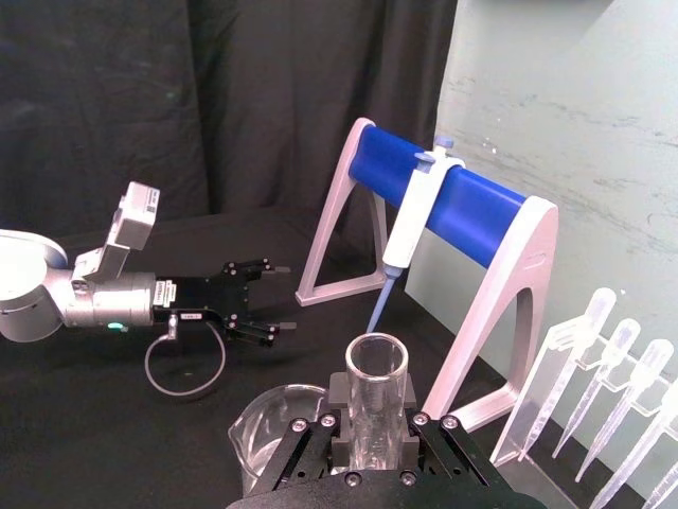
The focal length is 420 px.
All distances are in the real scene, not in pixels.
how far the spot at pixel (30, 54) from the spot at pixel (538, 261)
738 mm.
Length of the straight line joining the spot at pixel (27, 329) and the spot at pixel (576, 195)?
787 mm.
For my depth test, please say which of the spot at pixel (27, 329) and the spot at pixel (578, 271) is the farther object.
The spot at pixel (578, 271).
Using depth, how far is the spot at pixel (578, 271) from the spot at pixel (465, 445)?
711 mm.
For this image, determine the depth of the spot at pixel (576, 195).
702 mm.
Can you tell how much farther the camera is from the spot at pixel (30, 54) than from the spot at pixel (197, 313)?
169 mm.
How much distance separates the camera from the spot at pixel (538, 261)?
360 mm.
